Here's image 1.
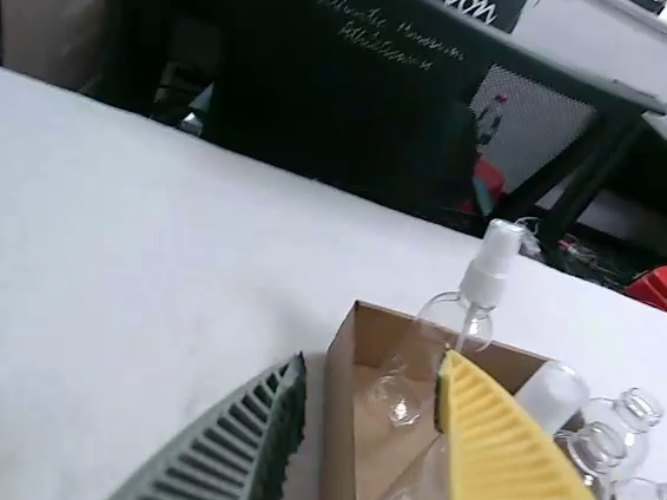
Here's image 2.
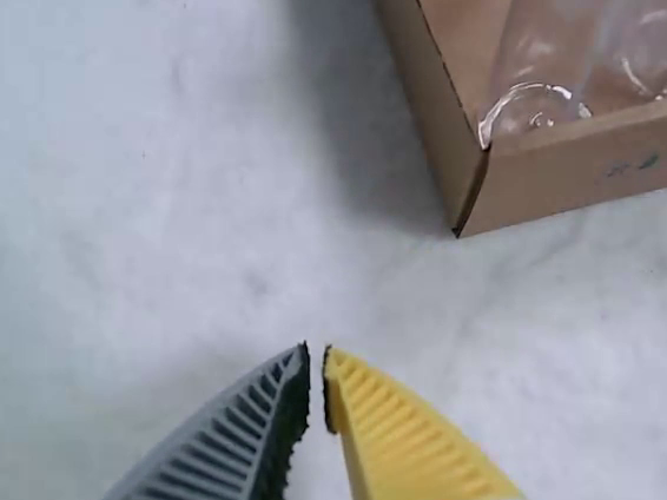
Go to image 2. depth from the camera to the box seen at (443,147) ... 176 mm.
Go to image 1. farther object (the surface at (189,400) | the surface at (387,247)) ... The surface at (387,247).
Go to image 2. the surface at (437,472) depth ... 90 mm.
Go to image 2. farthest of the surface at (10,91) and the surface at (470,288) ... The surface at (10,91).
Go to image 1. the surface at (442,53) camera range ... 571 mm.
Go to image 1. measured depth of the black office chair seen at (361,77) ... 606 mm.
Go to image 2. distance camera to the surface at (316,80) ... 205 mm.
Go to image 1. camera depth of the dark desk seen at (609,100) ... 600 mm.
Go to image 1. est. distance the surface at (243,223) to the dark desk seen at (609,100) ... 445 mm.
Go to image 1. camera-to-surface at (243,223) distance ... 442 mm.
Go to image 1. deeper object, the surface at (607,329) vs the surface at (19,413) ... The surface at (607,329).
